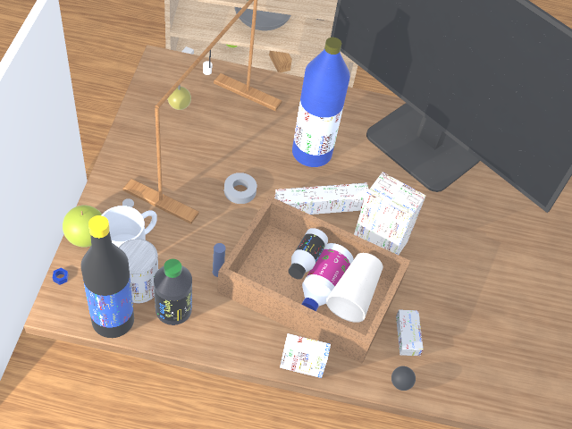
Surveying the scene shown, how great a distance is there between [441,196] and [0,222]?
96.6cm

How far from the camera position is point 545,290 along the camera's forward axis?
158.4 centimetres

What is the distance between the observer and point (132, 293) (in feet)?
4.73

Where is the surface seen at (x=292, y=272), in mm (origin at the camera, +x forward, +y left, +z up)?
(1472, -12, -106)

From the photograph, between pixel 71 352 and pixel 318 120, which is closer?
pixel 318 120

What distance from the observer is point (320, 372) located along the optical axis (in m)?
1.41

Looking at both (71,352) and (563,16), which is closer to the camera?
(71,352)

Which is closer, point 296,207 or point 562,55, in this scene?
point 562,55

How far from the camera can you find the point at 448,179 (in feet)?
5.62

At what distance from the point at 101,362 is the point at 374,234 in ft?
2.88

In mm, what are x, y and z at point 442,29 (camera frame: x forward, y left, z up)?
(1543, -303, 356)

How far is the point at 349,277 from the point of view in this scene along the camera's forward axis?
144.4 cm

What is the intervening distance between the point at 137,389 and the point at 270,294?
0.74 m

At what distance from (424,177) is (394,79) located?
0.22m

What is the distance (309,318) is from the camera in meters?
1.42

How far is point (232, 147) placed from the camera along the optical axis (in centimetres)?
171.9

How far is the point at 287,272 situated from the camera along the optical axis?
60.76 inches

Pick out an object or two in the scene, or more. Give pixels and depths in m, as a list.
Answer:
- ball (403, 378): 1.395 m
- box (389, 214): 1.484 m
